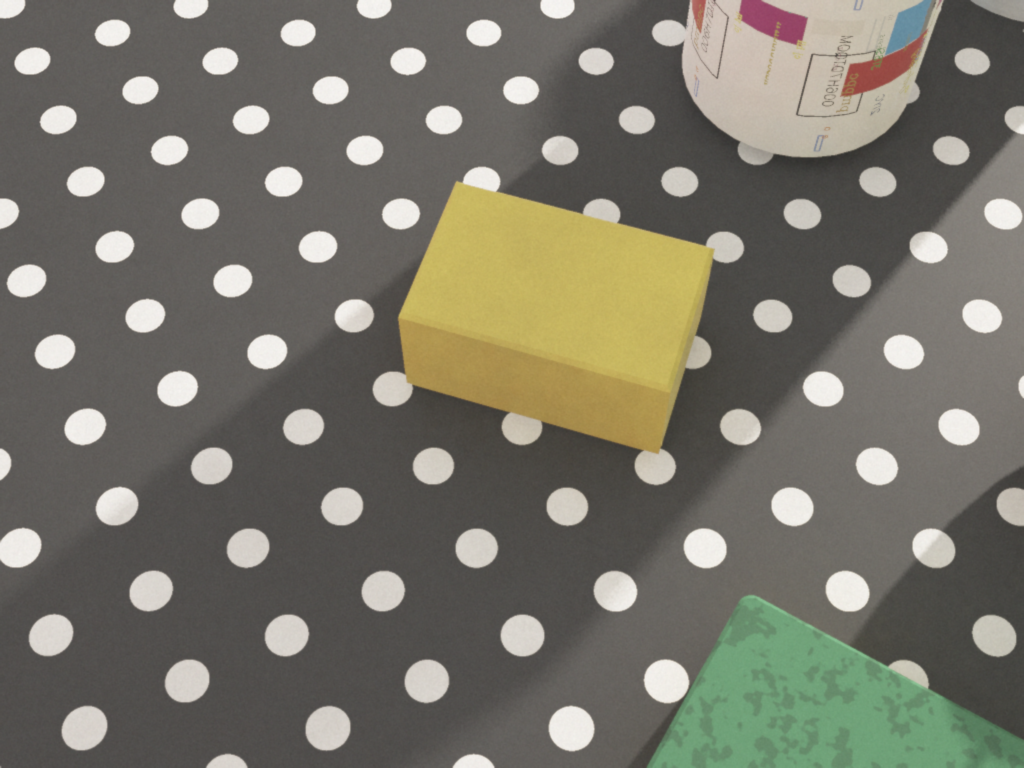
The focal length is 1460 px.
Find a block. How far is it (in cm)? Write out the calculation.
Location: (555, 315)
Edge pixels: (417, 275), (689, 352)
Span in pixels = √((689 - 417)² + (352 - 275)²) = 283 px
True span ≈ 6.7 cm
Distance = focal length · true span / span in pixels = 1460 · 6.7 / 283 = 34.6 cm
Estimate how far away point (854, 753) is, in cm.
30.0
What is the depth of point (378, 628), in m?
0.342
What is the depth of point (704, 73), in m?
0.399
